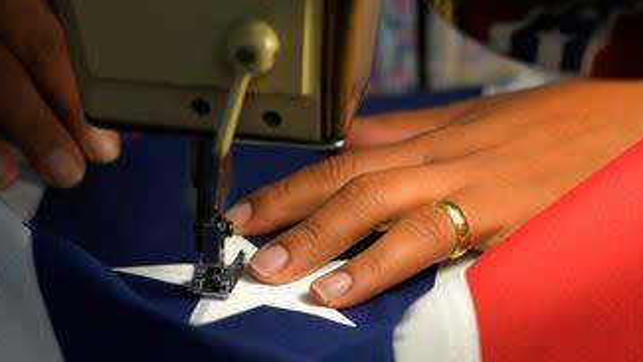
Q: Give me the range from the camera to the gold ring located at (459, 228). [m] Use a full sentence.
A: The gold ring located at (459, 228) is at a depth of 0.458 m.
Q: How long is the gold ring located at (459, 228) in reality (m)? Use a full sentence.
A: Taking its longest dimension, the gold ring located at (459, 228) measures about 0.020 m.
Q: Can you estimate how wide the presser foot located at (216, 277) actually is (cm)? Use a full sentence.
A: For the presser foot located at (216, 277), the width is 1.3 cm.
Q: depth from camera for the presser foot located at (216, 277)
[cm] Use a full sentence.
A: Measured from the camera, the presser foot located at (216, 277) is 43.8 cm away.
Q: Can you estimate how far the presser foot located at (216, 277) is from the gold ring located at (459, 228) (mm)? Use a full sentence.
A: The direct distance between the gold ring located at (459, 228) and the presser foot located at (216, 277) works out to 94 mm.
